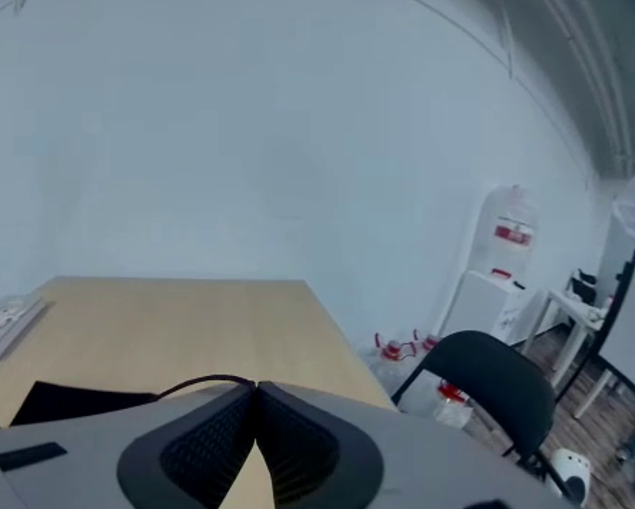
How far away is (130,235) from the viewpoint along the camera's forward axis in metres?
0.540

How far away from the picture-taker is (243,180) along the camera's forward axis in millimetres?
639

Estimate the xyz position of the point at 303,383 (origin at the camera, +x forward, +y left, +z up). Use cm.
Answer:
(33.3, 1.5, -22.0)

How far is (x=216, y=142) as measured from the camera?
0.574 m

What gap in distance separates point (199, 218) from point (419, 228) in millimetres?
872

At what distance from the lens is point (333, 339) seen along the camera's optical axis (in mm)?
468

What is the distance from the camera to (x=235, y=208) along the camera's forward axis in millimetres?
651

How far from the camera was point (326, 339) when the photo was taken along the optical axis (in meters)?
0.463

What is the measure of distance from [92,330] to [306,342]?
0.491 metres

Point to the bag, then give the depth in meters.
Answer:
(80, 401), 0.153 meters

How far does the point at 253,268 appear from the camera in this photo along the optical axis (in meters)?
0.726

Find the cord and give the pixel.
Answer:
[213,378]

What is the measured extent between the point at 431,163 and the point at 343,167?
41.3 centimetres

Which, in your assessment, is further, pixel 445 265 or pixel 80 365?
pixel 445 265

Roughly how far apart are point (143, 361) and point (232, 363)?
0.556 ft

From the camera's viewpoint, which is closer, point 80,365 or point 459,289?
point 80,365

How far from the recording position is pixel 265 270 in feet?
2.441

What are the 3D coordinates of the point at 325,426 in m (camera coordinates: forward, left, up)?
(0.060, -0.005, -0.057)

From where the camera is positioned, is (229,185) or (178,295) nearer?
(178,295)
